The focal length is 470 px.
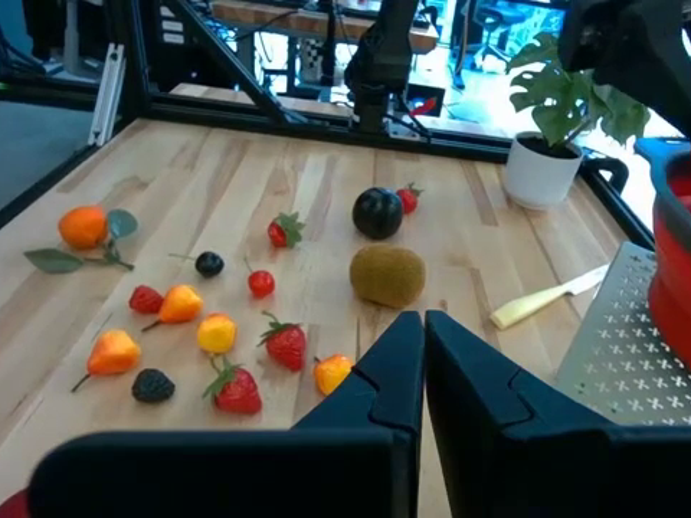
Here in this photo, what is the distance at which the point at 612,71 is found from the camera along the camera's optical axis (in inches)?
9.92

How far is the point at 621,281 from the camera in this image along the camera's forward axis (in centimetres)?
28.5

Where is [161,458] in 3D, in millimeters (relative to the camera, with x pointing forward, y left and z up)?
(37, 14, -15)

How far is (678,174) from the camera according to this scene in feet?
0.777

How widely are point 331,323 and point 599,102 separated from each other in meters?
0.379

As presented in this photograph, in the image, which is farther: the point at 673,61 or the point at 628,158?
the point at 628,158

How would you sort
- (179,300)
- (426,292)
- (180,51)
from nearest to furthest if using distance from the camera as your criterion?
1. (179,300)
2. (426,292)
3. (180,51)

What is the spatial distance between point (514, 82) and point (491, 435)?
577 millimetres

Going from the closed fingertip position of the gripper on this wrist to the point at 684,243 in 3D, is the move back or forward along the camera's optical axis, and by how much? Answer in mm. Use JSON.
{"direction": "forward", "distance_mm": 82}

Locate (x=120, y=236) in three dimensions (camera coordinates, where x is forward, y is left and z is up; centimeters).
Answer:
(47.7, 21.8, 2.2)

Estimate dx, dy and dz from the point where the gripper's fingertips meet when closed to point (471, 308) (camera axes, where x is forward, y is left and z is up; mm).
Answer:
(350, -105, -32)

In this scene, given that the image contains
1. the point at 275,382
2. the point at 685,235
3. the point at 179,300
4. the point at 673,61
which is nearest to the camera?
the point at 685,235

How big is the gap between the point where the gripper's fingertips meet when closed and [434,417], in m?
0.021

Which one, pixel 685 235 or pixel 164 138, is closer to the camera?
pixel 685 235

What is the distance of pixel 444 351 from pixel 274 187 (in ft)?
1.825

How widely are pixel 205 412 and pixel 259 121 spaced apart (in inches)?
20.60

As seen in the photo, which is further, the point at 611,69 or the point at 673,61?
the point at 611,69

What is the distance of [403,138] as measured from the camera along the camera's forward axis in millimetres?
748

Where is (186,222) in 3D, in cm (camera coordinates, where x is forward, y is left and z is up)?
(53.4, 17.4, 4.1)

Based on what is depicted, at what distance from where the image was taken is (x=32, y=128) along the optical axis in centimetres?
257.0

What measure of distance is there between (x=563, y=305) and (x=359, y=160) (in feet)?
1.222

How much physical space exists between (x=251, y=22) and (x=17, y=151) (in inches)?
58.16

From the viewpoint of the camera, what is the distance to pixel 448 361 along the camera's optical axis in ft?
0.263

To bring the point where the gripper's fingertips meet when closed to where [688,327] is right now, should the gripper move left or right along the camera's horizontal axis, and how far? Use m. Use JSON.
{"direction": "right", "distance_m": 0.142}

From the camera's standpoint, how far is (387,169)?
69.7 centimetres

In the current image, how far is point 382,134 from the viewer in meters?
0.750

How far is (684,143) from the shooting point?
253 mm
